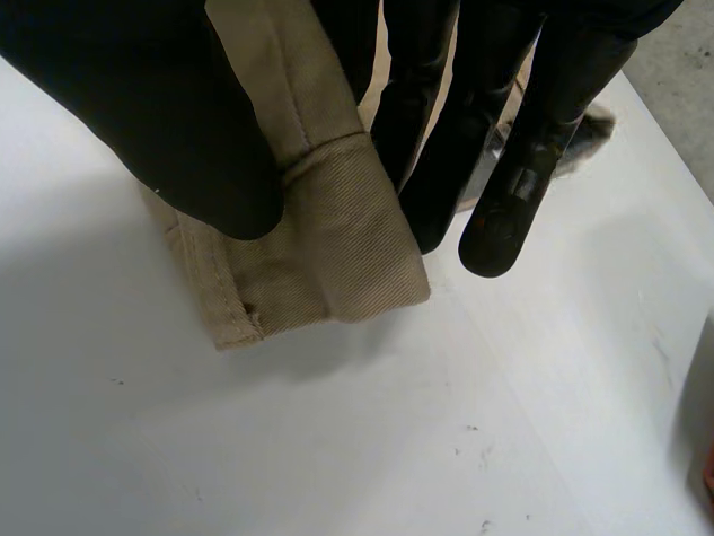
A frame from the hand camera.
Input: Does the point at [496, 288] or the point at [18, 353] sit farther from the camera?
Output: The point at [496, 288].
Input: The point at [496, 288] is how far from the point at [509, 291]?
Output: About 0.9 centimetres.
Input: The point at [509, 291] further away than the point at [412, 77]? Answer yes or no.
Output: Yes.
